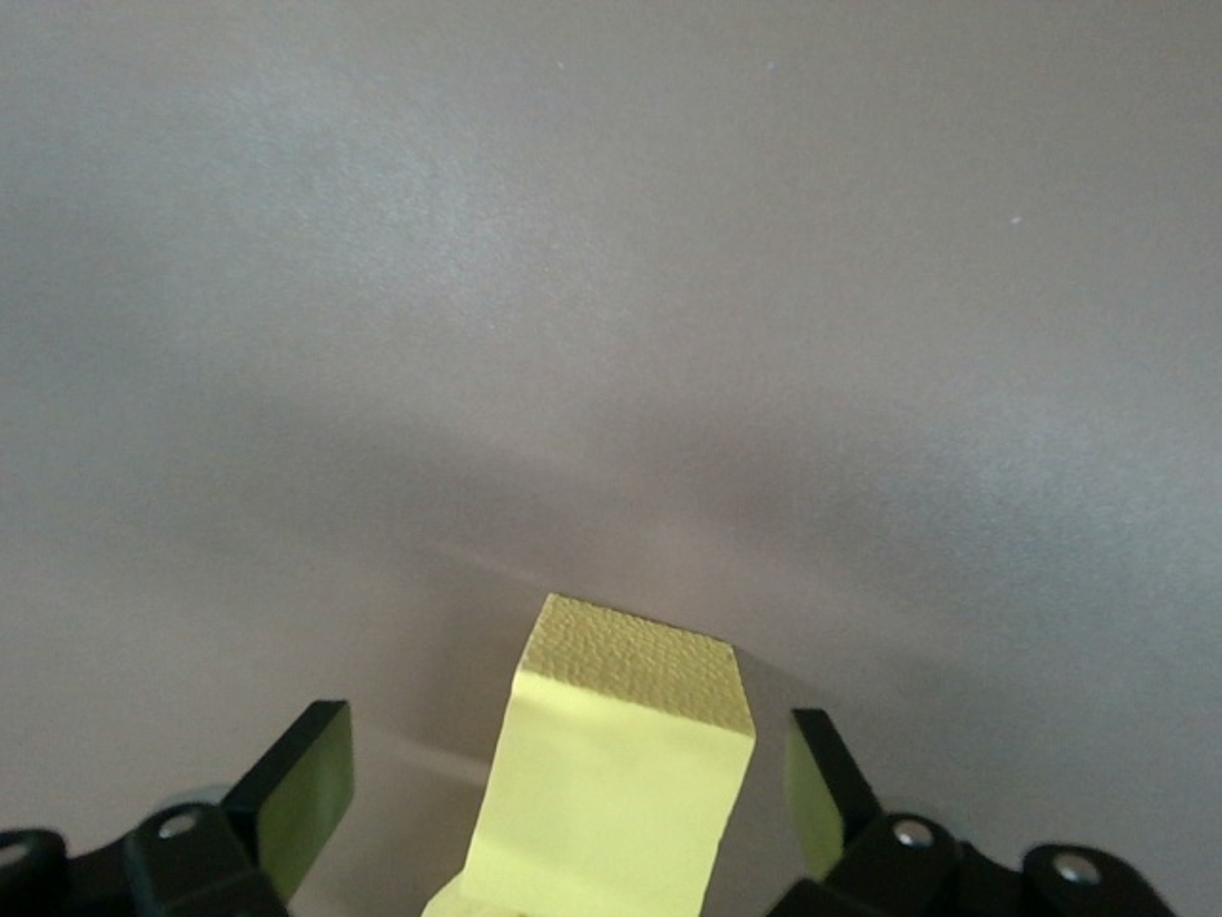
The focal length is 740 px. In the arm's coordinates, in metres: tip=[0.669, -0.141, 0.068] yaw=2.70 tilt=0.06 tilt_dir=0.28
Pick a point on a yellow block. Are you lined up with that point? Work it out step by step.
Yellow block: pixel (621, 776)
Where the gripper would land: (575, 721)
Gap right in the picture ≈ 0.011 m
Gap up in the picture ≈ -0.014 m
Picture right, in the arm's axes = (cos(yaw), sin(yaw)) = (cos(2.70), sin(2.70)) = (-0.904, 0.427)
Picture up, in the arm's axes = (-sin(yaw), cos(yaw)) = (-0.427, -0.904)
Move = gap right × picture right + gap up × picture up = 0.011 × (-0.904, 0.427) + (-0.014) × (-0.427, -0.904) = (-0.004, 0.017) m
Target = tip + move = (0.669, -0.141) + (-0.004, 0.017) = (0.665, -0.124) m
Distance to move = √((-0.004)² + 0.017²) = 0.017 m
Lined up (within 0.02 m)? 0.017 < 0.02, so yes
